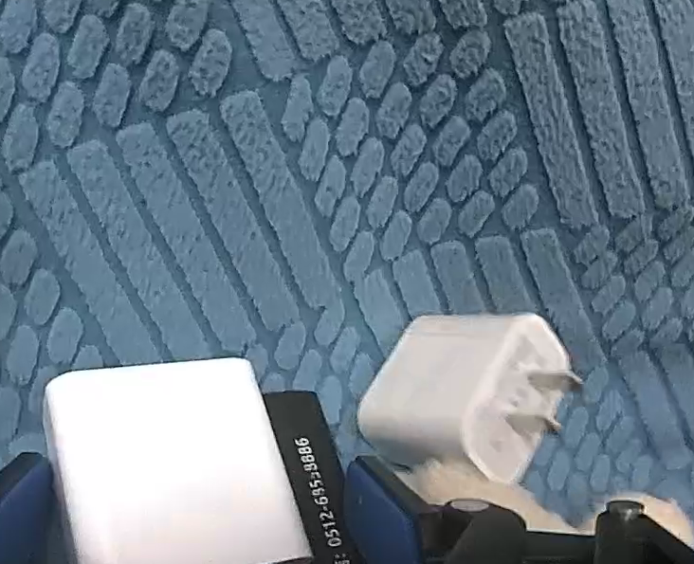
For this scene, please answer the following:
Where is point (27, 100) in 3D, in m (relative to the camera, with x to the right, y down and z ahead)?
(-0.061, -0.036, 0.126)

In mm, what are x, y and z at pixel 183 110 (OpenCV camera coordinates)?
(-33, -35, 140)

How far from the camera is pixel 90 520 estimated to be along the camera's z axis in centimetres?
12.4

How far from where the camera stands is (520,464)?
0.534 feet

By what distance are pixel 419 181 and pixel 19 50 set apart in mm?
91

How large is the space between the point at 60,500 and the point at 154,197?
0.216 feet

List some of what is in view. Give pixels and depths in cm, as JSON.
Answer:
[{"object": "large white charger", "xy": [173, 478], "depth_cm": 13.5}]

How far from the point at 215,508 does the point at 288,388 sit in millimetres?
47

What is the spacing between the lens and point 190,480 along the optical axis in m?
0.136

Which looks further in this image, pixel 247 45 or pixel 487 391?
pixel 487 391

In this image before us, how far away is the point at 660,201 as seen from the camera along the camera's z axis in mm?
169

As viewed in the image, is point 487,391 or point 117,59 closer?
point 117,59

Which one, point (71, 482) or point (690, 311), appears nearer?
point (71, 482)

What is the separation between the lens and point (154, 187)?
0.145 m

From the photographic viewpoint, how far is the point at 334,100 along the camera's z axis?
0.147m

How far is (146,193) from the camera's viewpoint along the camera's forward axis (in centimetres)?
14.5

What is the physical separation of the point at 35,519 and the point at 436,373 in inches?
3.71

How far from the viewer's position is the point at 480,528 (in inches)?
3.85
